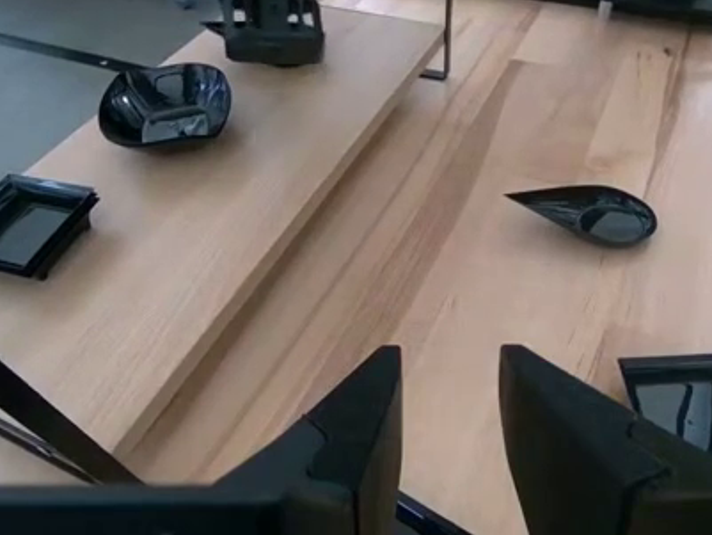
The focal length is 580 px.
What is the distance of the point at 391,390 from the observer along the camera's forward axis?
85mm

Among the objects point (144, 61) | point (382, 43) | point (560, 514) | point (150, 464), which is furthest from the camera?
point (144, 61)

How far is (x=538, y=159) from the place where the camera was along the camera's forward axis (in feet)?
1.373

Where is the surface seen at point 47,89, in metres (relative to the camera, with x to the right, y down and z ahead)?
(-1.165, -0.673, 2.273)

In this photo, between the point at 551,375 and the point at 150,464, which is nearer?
the point at 551,375

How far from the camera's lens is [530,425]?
0.273 feet

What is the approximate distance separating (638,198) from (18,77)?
2.587 m

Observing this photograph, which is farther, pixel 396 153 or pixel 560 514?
pixel 396 153

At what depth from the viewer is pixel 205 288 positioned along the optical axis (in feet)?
1.021

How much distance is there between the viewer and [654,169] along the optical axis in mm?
398

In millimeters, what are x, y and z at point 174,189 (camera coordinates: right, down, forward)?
(-111, -48, 367)

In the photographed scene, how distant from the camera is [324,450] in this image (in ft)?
0.219

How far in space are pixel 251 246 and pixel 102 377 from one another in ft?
0.331

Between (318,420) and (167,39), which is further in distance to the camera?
(167,39)

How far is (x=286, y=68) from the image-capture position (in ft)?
1.468

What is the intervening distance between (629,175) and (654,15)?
236 mm

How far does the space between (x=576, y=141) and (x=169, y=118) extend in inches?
11.44

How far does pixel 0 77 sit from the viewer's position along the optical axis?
2.377 metres

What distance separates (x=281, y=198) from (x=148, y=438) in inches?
5.99

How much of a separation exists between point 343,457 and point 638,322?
0.301 metres

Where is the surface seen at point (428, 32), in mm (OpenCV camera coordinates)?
(59, -189, 463)

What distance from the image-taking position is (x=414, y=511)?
0.256 m

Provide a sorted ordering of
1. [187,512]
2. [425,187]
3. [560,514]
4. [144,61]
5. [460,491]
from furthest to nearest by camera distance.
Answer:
[144,61] > [425,187] > [460,491] > [560,514] > [187,512]
